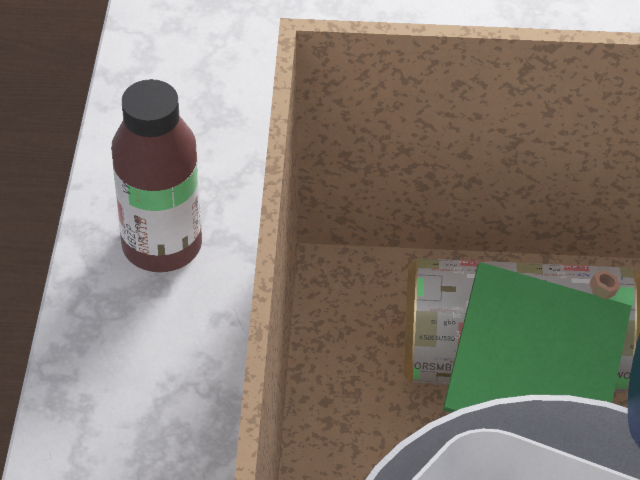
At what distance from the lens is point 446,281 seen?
112.4cm

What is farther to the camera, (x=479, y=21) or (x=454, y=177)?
(x=479, y=21)

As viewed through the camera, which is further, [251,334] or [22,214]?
[22,214]

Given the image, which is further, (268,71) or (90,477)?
(268,71)

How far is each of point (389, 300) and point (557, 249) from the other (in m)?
0.10

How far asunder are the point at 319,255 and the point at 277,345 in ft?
0.56

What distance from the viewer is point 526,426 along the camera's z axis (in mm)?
1030

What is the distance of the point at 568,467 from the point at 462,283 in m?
0.17

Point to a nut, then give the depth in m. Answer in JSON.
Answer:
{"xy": [606, 280], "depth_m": 1.114}

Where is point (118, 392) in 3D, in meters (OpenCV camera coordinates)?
(-0.108, 0.082, 1.163)

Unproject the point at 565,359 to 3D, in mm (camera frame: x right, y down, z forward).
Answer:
(123, 60, 1092)

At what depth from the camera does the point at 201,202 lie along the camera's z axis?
1.25 m

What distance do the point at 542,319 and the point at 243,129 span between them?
267 mm

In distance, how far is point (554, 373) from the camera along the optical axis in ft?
3.57

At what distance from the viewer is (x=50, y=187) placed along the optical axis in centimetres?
224.3

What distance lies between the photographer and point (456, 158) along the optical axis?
45.87 inches

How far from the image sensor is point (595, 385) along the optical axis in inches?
42.88

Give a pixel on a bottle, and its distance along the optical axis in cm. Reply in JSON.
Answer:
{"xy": [156, 179], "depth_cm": 115.7}

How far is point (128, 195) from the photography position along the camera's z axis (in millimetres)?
1174
